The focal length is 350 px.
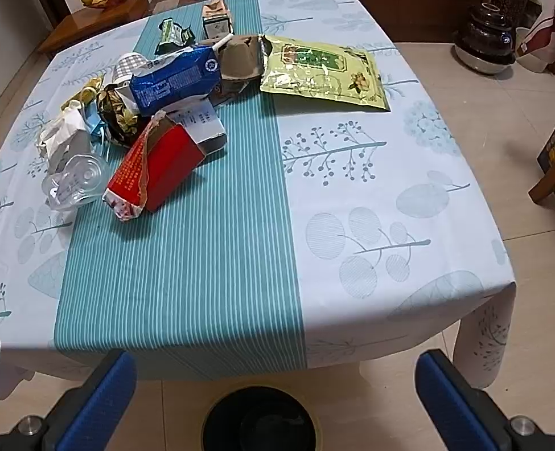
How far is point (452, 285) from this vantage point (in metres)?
0.249

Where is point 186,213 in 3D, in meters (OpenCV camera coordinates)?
(-0.084, -0.011, 0.316)

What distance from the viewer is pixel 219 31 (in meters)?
0.445

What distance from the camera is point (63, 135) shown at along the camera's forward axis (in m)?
0.322

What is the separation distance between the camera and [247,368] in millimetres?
315

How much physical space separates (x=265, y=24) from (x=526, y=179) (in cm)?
112.7

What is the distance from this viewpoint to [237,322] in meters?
0.255

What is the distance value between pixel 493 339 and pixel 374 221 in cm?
18.8

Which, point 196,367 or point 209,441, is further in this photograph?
point 209,441

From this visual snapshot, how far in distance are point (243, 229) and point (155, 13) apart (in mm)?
1560

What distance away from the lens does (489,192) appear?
105.8 cm

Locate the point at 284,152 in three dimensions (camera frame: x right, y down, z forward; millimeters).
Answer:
(7, -72, 341)

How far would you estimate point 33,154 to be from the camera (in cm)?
41.5

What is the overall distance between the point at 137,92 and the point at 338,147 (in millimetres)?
221

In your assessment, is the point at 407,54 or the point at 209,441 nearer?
the point at 209,441

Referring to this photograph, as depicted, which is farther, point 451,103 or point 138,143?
point 451,103

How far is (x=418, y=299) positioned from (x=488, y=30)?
67.16 inches

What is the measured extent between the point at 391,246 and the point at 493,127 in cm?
132.7

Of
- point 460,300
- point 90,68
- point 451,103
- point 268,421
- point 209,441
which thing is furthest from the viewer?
point 451,103

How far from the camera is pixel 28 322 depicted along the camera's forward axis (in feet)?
0.897

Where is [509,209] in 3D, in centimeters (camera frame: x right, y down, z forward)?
(80.1, -6.9, 101.4)

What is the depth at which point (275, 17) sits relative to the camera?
1.693ft

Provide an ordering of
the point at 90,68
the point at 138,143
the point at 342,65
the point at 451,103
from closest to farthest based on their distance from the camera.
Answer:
the point at 138,143, the point at 342,65, the point at 90,68, the point at 451,103
